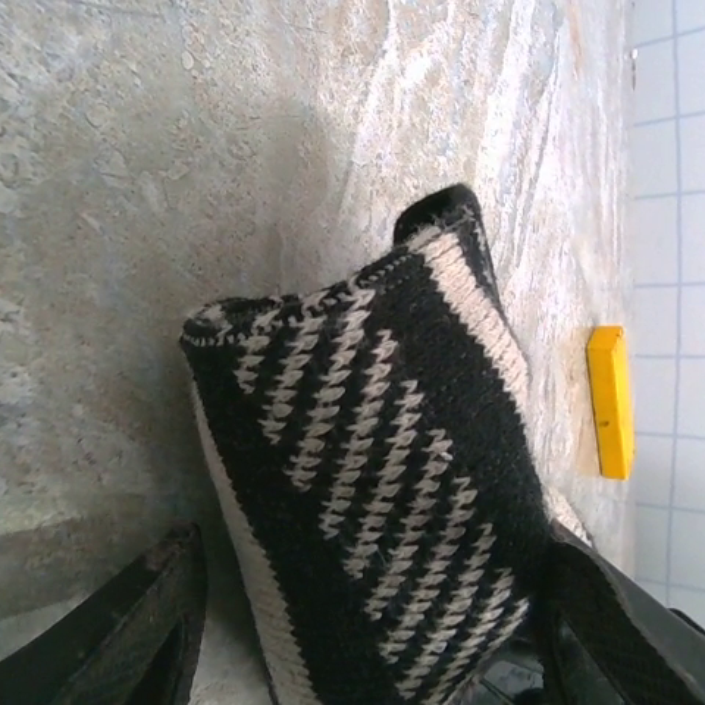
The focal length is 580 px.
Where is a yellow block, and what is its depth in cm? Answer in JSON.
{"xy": [608, 366], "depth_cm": 32.2}
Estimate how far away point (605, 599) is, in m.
0.067
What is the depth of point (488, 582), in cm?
8.2
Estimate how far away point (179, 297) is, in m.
0.097
